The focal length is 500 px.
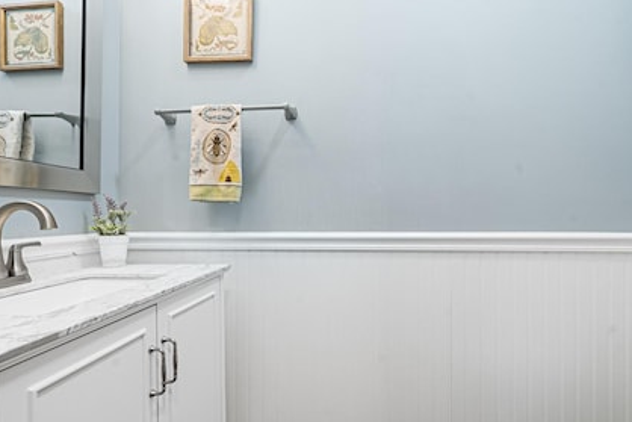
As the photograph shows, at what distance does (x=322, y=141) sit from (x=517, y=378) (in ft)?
3.33

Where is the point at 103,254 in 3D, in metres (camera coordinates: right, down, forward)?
(-0.69, 0.14, 1.67)

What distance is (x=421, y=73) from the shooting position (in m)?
1.67

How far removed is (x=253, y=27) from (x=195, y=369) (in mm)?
1146

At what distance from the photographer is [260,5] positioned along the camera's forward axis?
5.81ft

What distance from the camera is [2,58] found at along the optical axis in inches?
53.0

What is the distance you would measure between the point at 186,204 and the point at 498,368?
1203mm

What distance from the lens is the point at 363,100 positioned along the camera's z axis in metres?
1.71

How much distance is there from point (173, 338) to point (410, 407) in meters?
0.88

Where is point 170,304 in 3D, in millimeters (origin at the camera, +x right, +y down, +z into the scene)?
(-346, 224, 1211)

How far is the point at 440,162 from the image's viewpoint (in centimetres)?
166

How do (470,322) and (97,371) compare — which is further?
(470,322)

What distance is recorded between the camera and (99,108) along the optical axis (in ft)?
5.77

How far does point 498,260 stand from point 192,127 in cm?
111

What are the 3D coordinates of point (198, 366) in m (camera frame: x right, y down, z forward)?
(-0.31, 0.42, 1.37)

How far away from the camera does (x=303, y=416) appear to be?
5.72 ft

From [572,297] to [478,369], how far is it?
0.38 meters

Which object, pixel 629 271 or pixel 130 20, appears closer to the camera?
pixel 629 271

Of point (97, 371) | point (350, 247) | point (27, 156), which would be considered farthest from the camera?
point (350, 247)

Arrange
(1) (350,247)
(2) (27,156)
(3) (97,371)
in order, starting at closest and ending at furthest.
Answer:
(3) (97,371) < (2) (27,156) < (1) (350,247)

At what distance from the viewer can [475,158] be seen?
5.38ft

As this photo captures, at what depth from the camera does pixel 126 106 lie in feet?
6.13
